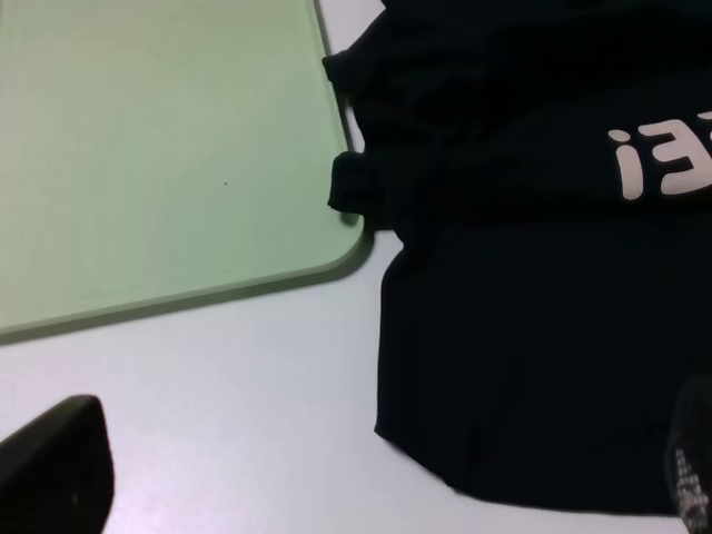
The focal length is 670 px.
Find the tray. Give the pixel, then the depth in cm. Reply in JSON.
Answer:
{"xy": [155, 145], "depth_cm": 47.9}

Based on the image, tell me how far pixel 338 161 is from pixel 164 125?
14.2 cm

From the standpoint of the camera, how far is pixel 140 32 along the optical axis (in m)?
0.541

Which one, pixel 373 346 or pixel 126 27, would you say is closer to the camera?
pixel 373 346

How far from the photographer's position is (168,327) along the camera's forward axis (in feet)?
1.334

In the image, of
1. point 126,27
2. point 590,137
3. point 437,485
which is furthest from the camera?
point 126,27

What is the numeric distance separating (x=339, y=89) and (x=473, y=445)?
267 millimetres

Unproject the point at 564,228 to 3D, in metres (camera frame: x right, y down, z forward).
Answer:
(0.129, -0.021, 0.420)

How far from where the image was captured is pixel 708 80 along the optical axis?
0.455 m

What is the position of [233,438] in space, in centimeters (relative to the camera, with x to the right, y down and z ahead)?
(-6.6, 9.5, 36.8)

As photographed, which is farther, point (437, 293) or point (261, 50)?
point (261, 50)

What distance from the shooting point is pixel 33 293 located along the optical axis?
42.2cm

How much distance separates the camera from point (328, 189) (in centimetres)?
44.8

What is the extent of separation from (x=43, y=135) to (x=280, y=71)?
0.176 meters

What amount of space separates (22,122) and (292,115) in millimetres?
197

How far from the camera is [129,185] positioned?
46.1cm

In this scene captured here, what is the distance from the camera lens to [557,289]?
0.399 m

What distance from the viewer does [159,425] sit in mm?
375
